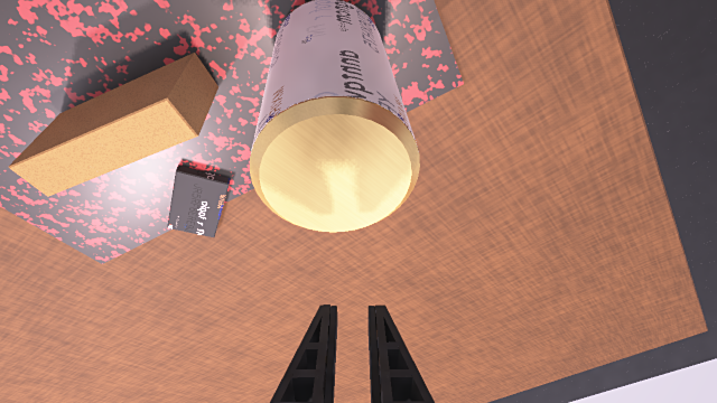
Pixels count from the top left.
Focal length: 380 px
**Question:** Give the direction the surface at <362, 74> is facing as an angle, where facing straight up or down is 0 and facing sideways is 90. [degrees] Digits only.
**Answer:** 90

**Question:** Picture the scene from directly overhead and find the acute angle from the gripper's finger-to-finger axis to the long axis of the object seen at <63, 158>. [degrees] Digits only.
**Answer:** 22

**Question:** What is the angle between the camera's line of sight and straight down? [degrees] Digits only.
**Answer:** 43

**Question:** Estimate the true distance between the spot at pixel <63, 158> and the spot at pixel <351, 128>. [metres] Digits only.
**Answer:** 0.172

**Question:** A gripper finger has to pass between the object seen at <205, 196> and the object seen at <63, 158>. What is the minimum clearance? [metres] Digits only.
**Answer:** 0.040

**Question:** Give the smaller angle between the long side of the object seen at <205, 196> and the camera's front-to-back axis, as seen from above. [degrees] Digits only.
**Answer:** 29

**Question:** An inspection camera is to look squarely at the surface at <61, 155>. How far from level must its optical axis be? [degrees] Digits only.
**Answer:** 90

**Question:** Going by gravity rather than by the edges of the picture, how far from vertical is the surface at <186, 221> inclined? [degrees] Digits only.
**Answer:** 90

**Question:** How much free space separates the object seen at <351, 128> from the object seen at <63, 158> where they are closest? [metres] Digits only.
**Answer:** 0.041

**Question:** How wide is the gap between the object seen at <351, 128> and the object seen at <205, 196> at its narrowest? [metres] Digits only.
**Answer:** 0.091

